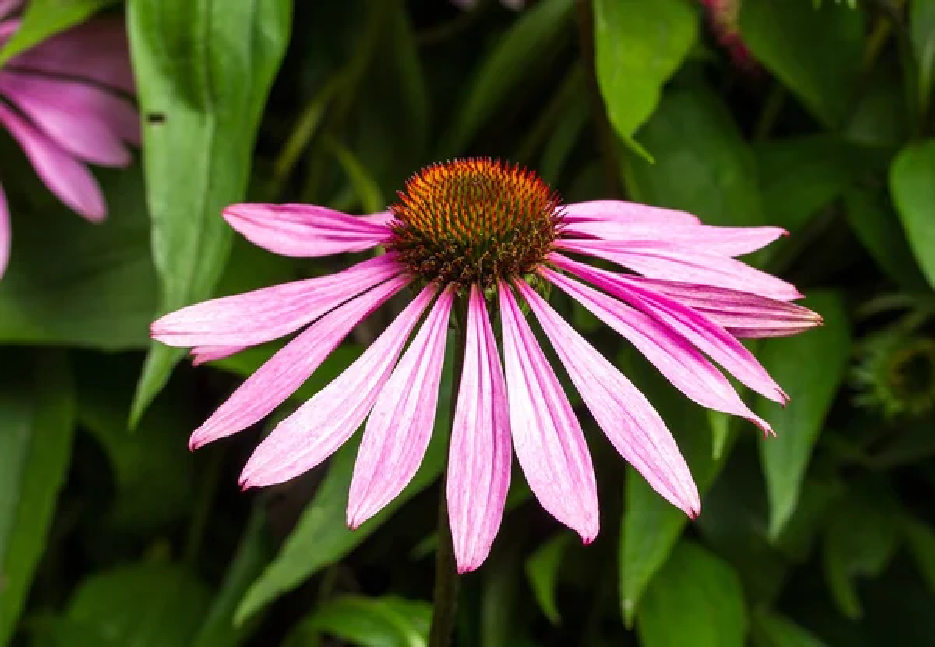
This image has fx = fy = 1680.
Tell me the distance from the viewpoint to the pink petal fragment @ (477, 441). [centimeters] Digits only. 23.0
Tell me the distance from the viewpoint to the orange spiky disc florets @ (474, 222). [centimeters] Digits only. 26.8
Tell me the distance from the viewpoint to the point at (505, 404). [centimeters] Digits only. 23.7
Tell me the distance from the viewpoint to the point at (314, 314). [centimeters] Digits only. 25.4
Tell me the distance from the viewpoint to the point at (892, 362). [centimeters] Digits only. 38.2
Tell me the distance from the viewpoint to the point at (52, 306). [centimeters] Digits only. 39.5
